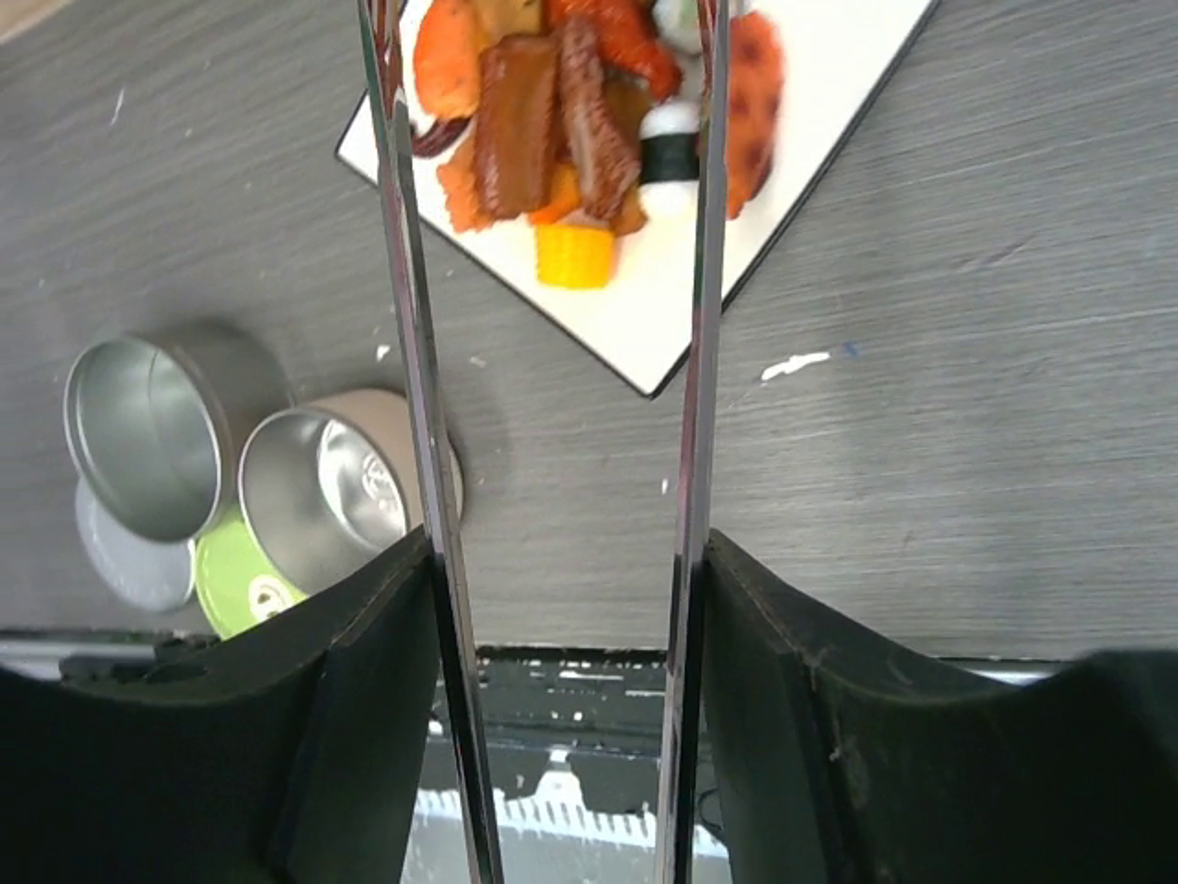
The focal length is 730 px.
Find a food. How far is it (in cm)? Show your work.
Location: (518, 102)
Opposite edges: (477, 126), (553, 128)
Span in the image = sqrt((553 - 477)^2 + (128 - 126)^2) = 76 px
Real span ≈ 3.2 cm
Distance from the camera = focal length * real span / span in the image = 730 * 3.2 / 76 = 30.7 cm
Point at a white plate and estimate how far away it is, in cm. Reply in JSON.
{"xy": [843, 45], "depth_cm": 28.2}
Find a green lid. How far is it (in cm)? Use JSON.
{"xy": [243, 590], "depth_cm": 51.7}
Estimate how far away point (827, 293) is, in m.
0.324
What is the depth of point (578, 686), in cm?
43.8
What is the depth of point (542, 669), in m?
0.445
